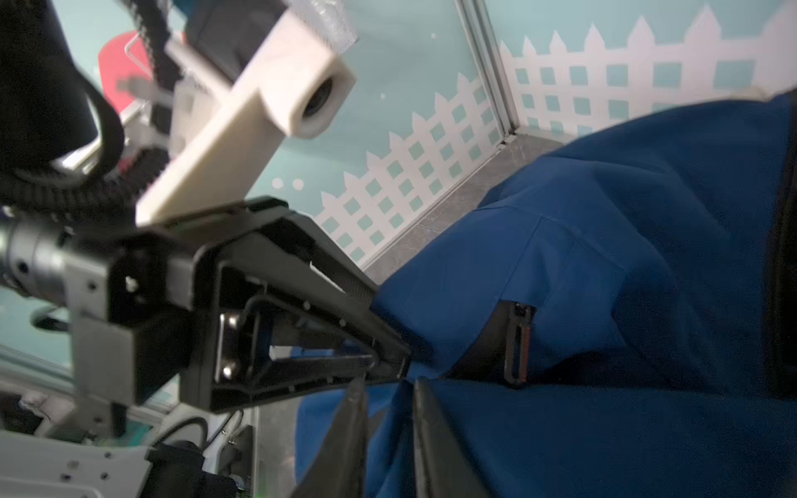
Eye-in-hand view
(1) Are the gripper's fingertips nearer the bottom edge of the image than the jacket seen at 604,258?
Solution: yes
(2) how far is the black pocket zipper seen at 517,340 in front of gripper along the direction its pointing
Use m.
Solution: 0.030 m
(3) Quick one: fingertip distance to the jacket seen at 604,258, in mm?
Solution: 105 mm
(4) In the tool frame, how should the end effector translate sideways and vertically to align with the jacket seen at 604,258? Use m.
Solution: 0.092 m to the right; 0.027 m up
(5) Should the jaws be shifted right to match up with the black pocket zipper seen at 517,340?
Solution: yes
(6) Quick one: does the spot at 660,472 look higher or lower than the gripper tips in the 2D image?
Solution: lower
